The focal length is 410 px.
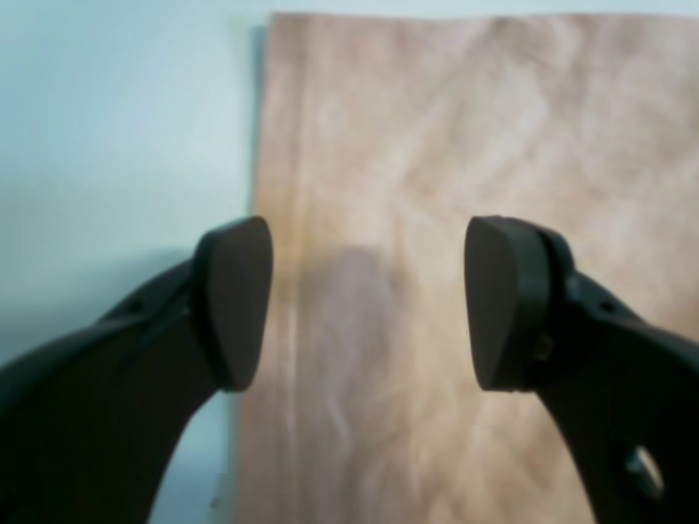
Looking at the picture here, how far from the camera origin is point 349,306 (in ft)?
0.509

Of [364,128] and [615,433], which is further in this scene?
[364,128]

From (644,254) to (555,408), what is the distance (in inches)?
3.92

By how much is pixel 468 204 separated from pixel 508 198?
1.6 centimetres

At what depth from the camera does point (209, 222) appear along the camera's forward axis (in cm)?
17.2

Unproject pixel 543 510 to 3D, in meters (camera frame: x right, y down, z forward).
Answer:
(0.066, 0.084, 0.130)

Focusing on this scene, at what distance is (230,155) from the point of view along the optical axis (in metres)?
0.178

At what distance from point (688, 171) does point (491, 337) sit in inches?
5.19

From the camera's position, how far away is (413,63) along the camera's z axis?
0.175 meters

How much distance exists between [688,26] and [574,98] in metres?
0.061

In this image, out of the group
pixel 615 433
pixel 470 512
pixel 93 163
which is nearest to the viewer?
pixel 615 433

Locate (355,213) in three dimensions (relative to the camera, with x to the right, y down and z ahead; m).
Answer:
(0.003, -0.020, 0.164)

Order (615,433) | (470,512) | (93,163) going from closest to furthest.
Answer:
(615,433)
(470,512)
(93,163)

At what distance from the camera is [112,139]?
18.7cm

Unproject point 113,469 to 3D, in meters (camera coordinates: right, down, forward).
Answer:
(-0.038, 0.033, 0.067)

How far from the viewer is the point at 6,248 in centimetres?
18.2

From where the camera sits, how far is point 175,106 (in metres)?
0.187

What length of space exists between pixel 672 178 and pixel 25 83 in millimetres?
287

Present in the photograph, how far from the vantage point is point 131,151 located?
185 mm

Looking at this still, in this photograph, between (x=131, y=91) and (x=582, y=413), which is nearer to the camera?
(x=582, y=413)

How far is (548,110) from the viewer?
0.163 metres

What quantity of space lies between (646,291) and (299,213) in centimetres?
13.6

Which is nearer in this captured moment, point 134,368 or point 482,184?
point 134,368
